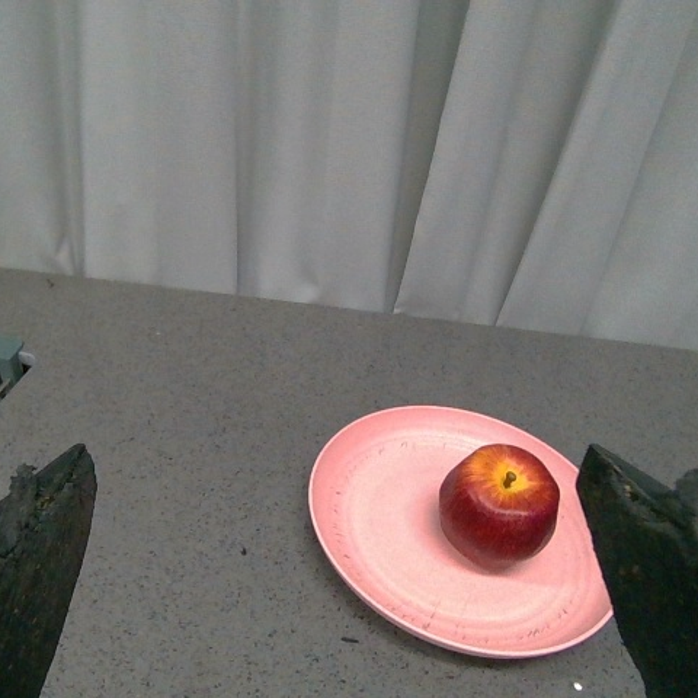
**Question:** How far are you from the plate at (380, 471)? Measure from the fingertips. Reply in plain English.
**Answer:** The distance separating the plate from the fingertips is 39.9 centimetres.

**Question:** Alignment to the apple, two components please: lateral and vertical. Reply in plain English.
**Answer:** Aligning the claw with the apple in the gripper's frame takes 13.6 centimetres to the right and 20.2 centimetres down.

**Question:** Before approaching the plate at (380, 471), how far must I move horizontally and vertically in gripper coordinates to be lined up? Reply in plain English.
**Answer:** In the gripper's own frame, pointing the fingers straight at the plate at (380, 471) calls for a shift of 7.7 centimetres to the right and 25.9 centimetres down.

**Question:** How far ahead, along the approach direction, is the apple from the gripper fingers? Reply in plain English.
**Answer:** The remaining forward travel before the fingers are even with the apple is 20.3 centimetres.

